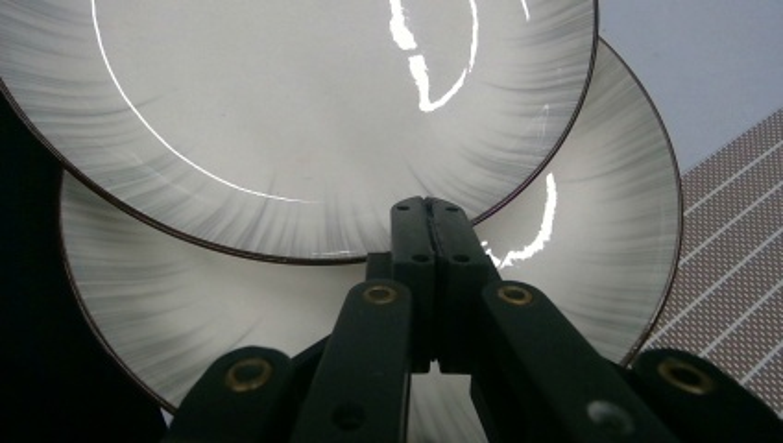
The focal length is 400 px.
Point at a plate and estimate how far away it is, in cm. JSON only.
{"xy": [253, 117], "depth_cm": 15.6}
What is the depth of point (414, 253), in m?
0.08
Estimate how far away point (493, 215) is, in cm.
13.9
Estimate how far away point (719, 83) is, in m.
0.19
